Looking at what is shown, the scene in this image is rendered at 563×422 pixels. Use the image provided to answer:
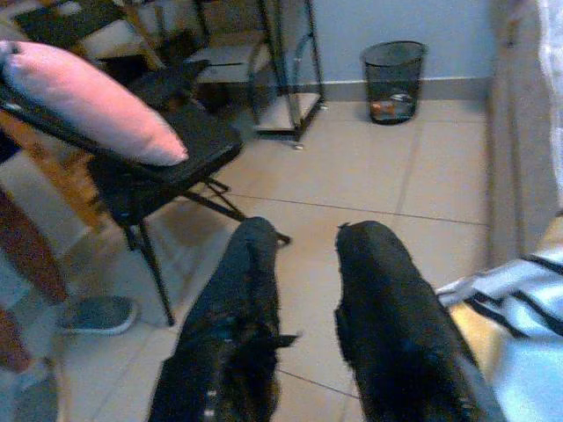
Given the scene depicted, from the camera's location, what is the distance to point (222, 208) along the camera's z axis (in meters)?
0.969

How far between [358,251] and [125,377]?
0.996 metres

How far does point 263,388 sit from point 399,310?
1.17 inches

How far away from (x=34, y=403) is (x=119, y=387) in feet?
0.735

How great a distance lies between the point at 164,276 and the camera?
1.093 metres

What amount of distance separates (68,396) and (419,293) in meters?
1.093

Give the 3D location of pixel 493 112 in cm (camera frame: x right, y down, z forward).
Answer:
(74.0, -32.8, 122.4)

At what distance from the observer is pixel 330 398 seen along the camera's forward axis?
0.746 metres

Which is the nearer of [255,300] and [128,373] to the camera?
[255,300]

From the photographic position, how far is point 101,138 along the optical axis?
0.696m

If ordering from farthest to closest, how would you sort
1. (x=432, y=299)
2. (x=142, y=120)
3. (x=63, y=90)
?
(x=142, y=120) → (x=63, y=90) → (x=432, y=299)

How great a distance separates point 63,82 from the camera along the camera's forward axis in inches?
24.31

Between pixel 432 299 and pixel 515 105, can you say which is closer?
pixel 432 299

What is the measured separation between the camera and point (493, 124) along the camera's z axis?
1.209m

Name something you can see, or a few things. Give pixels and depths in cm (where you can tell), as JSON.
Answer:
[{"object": "pink cushion", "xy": [89, 101], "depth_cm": 64.7}, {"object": "wire bin", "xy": [394, 69]}]

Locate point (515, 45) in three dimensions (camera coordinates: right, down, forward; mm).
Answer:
(631, -435, 947)

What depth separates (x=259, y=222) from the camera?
0.309ft

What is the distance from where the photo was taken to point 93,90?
0.654m
